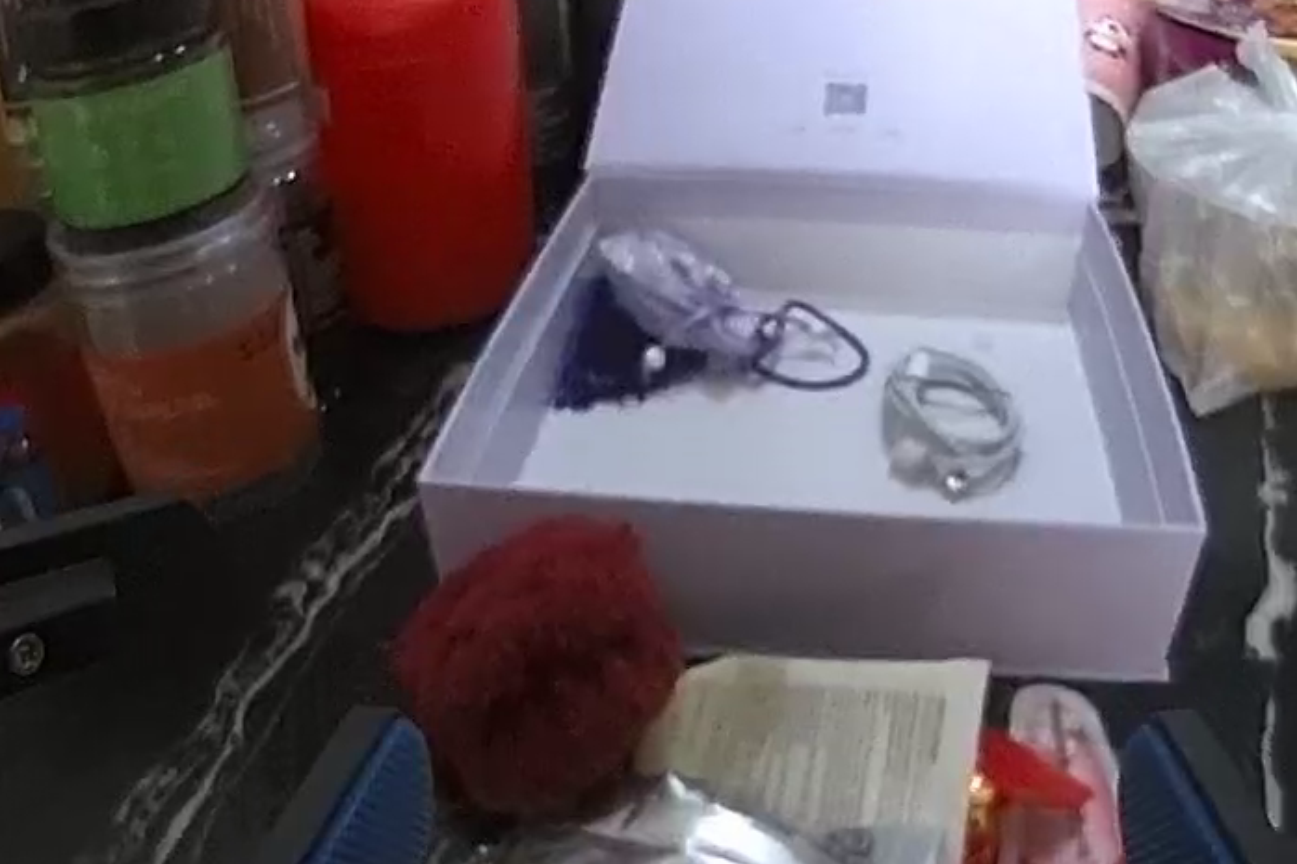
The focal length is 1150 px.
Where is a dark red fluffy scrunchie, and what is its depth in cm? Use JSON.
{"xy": [541, 697], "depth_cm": 23.1}
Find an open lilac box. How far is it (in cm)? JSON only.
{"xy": [801, 604], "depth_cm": 32.3}
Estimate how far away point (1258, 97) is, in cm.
45.4
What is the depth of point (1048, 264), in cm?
49.4
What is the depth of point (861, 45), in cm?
51.7
